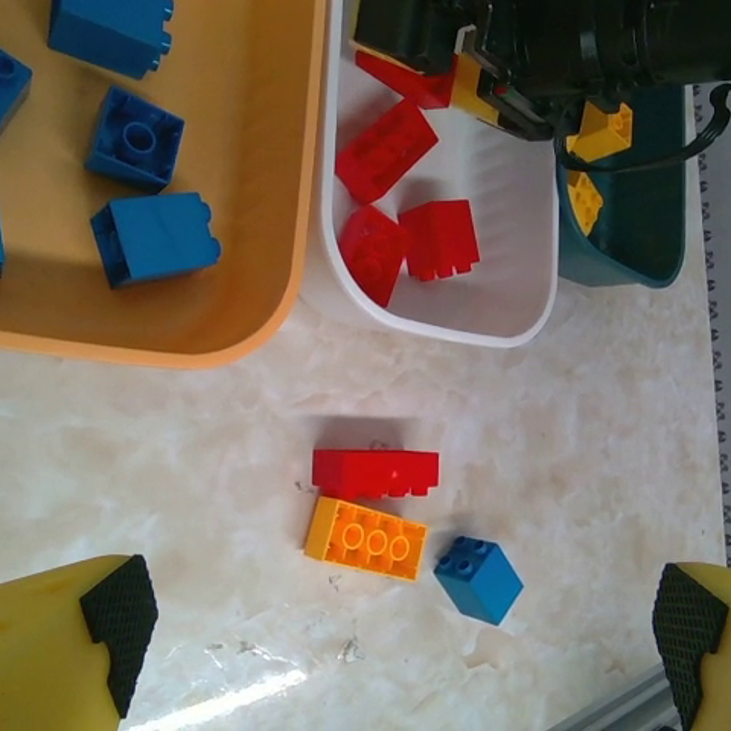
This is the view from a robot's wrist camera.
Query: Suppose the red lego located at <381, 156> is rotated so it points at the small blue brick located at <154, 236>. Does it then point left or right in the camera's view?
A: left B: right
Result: A
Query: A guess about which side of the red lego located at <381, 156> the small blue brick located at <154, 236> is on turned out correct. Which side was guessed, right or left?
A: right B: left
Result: B
